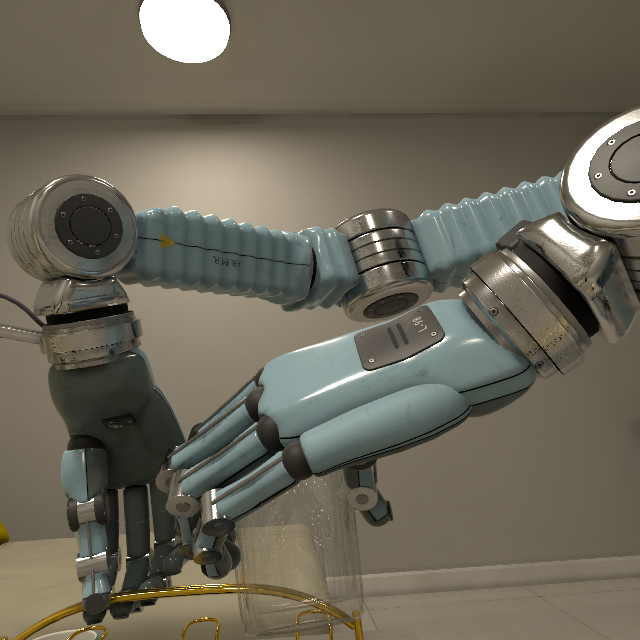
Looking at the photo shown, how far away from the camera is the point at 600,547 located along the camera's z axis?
2.590 m

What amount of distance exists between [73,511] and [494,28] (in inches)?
113.26

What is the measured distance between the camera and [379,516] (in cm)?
30.6

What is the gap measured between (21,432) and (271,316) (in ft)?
4.571

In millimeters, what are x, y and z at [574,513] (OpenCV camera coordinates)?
(1323, 1006, 2622)

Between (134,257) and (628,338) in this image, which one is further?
(628,338)

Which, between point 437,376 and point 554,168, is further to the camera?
point 554,168

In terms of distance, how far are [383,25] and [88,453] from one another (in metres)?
2.640

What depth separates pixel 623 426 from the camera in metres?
2.746

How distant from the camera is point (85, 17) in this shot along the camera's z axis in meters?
2.325

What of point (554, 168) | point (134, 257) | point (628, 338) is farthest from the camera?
point (554, 168)

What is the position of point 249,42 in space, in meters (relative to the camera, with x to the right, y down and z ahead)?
(-0.352, -1.385, 2.518)

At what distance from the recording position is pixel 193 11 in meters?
2.217

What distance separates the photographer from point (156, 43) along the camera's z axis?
2.382 m

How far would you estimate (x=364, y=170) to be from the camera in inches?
118.85

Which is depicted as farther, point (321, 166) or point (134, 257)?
point (321, 166)

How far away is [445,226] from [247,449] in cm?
34.0

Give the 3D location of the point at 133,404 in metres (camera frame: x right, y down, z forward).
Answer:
(-0.129, 0.059, 0.350)

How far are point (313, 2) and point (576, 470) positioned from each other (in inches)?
105.14

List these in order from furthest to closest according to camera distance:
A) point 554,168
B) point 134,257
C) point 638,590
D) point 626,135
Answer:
point 554,168 > point 638,590 > point 134,257 > point 626,135

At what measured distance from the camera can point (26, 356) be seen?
264.2 centimetres

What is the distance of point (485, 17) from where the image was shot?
8.003 ft

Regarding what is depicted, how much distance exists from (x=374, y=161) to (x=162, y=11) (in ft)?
4.497
